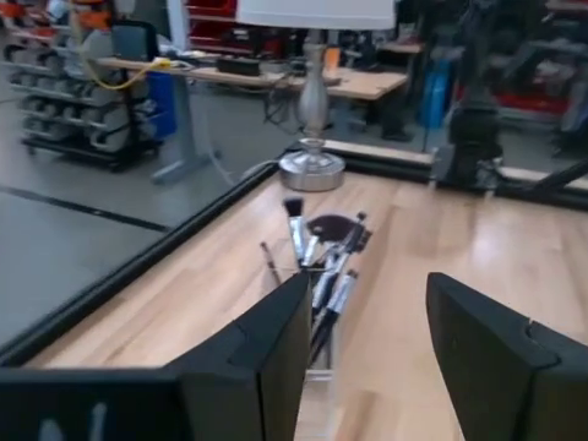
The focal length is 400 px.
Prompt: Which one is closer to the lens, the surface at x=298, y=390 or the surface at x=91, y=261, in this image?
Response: The surface at x=298, y=390 sits closer.

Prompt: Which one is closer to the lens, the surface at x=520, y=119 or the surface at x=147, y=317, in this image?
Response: The surface at x=147, y=317 sits closer.

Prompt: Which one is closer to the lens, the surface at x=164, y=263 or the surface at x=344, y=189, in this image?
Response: The surface at x=164, y=263 sits closer.

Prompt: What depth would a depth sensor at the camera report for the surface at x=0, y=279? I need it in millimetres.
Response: It's about 2113 millimetres away.

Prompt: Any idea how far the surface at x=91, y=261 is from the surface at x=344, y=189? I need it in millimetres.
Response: 1924 millimetres or so.

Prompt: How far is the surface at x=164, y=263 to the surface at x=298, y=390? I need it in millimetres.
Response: Just about 476 millimetres.

